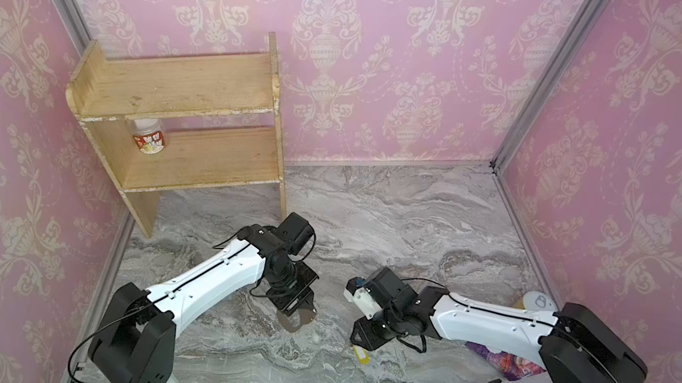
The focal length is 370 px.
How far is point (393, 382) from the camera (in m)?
0.808
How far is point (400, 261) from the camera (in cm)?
100.4
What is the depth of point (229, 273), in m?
0.534
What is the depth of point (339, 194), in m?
1.169
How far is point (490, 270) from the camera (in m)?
0.980
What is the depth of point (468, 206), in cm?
112.3
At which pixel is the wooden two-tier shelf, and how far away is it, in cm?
(189, 159), 95.5 cm
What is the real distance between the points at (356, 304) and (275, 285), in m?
0.205
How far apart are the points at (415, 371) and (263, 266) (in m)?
0.471
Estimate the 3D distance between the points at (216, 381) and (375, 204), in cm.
64.8
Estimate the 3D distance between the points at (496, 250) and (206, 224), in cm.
81.8
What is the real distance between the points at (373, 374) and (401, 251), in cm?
33.5
